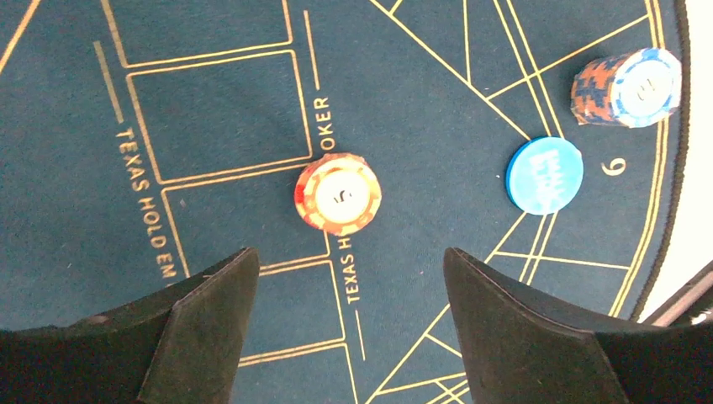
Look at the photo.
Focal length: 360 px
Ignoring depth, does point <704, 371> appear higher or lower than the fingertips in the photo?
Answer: lower
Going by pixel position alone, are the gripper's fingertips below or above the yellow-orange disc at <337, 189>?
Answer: below
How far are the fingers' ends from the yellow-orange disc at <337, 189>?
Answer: 1.9 inches
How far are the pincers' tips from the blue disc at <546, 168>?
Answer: 5.9 inches
